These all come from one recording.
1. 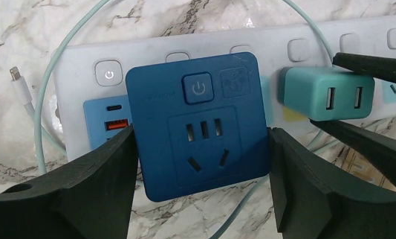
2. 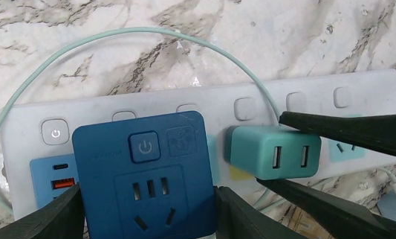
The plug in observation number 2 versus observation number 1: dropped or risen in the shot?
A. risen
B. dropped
B
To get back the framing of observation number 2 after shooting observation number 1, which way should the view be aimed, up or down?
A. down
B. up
B
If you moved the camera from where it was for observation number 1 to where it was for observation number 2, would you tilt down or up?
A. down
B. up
B
